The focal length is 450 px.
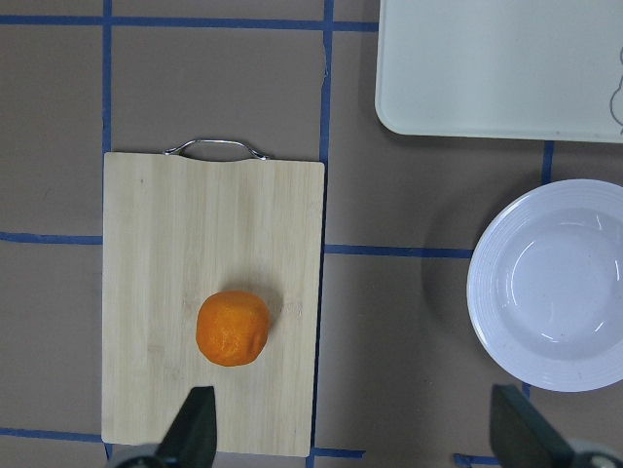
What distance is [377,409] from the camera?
518 millimetres

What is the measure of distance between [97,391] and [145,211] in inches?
8.78

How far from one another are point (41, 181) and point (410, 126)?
0.412 meters

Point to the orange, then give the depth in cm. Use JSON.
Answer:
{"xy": [234, 328], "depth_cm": 43.0}

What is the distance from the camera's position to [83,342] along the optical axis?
0.522 m

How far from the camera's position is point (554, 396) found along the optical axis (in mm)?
512

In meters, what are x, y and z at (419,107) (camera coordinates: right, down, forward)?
(0.111, -0.136, 0.479)

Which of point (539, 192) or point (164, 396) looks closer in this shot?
point (539, 192)

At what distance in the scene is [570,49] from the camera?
470 mm

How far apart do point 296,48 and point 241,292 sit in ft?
0.871

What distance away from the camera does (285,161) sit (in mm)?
479

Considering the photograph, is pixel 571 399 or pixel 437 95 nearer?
pixel 437 95

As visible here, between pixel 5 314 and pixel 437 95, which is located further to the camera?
pixel 5 314

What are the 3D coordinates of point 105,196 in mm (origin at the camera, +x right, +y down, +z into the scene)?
(-228, -43, 493)

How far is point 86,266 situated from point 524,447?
503 mm

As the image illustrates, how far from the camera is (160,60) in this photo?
487 mm

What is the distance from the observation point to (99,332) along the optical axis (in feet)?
1.705

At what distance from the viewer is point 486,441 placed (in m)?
0.518
